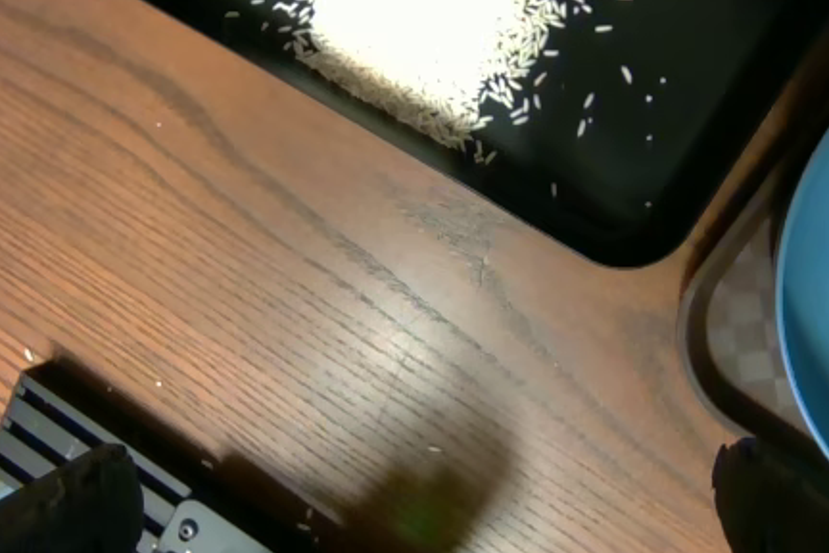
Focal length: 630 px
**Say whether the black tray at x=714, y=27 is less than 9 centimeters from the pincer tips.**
no

